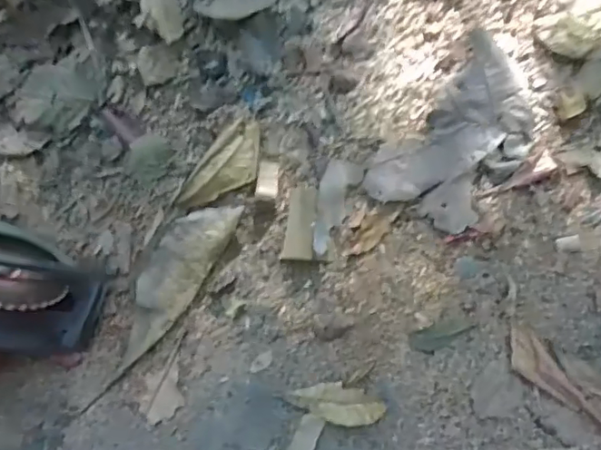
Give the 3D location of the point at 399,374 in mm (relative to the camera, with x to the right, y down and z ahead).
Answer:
(133, 200, 735)

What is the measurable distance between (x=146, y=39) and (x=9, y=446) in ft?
1.941

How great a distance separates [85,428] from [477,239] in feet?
1.947

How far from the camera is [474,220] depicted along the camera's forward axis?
0.749 metres

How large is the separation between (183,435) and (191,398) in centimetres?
4.9

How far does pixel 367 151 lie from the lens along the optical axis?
76.5cm

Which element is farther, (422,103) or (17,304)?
(422,103)

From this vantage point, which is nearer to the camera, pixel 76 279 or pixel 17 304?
pixel 17 304

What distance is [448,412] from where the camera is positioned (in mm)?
728

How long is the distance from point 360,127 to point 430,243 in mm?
188

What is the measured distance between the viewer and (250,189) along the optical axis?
2.495 feet

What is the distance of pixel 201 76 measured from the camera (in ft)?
2.586

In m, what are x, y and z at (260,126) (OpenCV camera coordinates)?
(-0.057, -0.139, 0.772)

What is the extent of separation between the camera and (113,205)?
30.35 inches

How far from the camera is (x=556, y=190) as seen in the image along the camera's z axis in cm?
76.0

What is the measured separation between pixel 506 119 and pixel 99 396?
2.219ft

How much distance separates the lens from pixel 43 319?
71.3cm

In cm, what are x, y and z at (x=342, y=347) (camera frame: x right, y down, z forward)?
(5.6, 16.4, 73.3)

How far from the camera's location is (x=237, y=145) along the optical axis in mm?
762

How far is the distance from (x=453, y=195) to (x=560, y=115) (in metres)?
0.190
